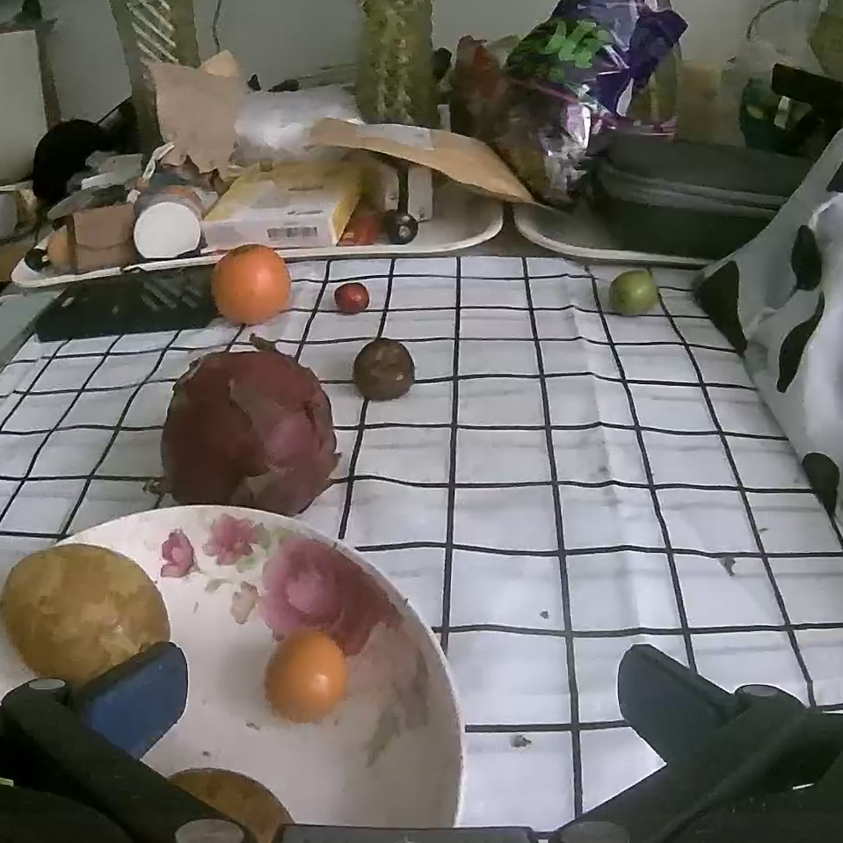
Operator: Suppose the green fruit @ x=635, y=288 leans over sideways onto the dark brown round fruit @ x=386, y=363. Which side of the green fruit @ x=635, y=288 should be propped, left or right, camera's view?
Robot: left
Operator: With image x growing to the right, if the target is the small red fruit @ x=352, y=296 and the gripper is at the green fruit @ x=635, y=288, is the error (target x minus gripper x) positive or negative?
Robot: negative
